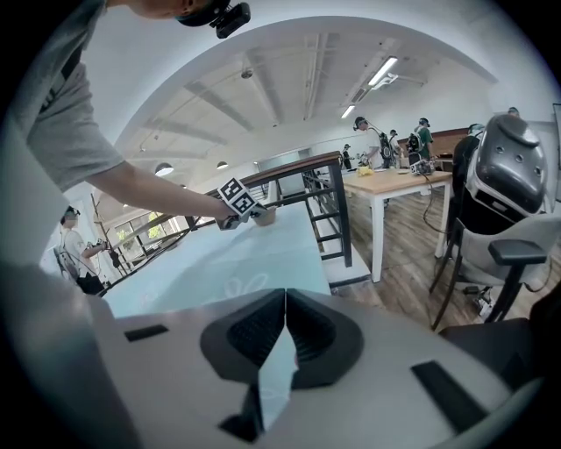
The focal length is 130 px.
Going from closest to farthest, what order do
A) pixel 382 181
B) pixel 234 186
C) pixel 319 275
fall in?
pixel 319 275
pixel 234 186
pixel 382 181

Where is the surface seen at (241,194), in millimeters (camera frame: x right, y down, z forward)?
(-118, -79, 338)

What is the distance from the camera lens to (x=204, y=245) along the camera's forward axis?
1.755 ft

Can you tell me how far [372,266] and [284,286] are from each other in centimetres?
98.1

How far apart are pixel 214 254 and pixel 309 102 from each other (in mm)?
5566

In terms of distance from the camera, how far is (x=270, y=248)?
0.36m

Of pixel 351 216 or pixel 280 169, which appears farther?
pixel 351 216

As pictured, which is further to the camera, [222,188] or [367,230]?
[367,230]

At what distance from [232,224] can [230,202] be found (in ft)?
0.36

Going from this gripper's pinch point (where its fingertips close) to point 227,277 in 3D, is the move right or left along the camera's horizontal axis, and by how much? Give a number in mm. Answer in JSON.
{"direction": "left", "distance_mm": 131}

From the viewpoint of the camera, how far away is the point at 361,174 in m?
1.29

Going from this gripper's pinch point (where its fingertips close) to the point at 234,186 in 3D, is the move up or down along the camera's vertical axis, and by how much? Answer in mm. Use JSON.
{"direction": "up", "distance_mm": 156}

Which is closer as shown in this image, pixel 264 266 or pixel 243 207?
pixel 264 266

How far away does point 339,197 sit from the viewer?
0.87 m

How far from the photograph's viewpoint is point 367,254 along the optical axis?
1271mm

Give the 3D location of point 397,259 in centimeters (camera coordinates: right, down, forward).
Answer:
(108.9, 34.4, 105.0)

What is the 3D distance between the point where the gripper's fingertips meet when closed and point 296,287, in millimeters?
121

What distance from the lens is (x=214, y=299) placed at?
0.738 feet

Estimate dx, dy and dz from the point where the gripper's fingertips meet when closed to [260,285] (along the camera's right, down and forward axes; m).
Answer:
(-0.041, 0.065, 0.133)

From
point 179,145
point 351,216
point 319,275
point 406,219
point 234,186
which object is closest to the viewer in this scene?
point 319,275

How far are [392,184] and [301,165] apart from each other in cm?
58.8

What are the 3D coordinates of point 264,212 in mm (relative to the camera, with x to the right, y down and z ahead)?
(-79, -41, 483)

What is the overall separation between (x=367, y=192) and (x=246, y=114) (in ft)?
18.23

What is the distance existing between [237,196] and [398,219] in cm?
227.8

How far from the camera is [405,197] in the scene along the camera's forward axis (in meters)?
2.31

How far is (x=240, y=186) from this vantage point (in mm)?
340

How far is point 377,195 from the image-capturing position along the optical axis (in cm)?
67.7
